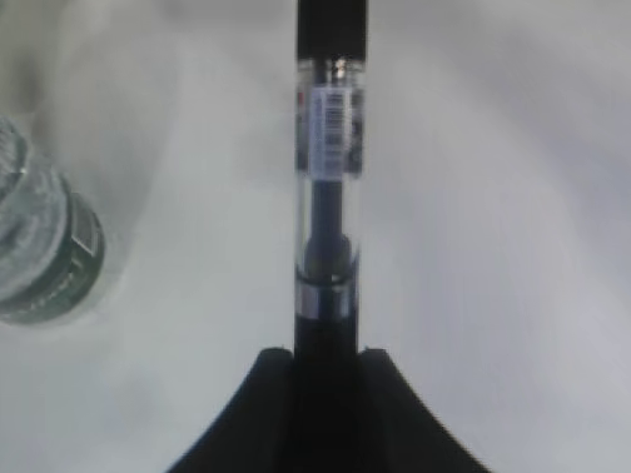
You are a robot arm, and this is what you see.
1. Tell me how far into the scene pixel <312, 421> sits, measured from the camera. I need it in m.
About 0.104 m.
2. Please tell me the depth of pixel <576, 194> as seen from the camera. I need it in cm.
About 32.2 cm.
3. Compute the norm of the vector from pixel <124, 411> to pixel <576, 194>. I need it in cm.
About 24.6 cm.
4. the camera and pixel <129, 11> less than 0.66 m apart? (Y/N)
Y.
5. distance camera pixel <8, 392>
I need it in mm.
About 273 mm.
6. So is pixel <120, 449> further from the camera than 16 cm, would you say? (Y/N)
Y.
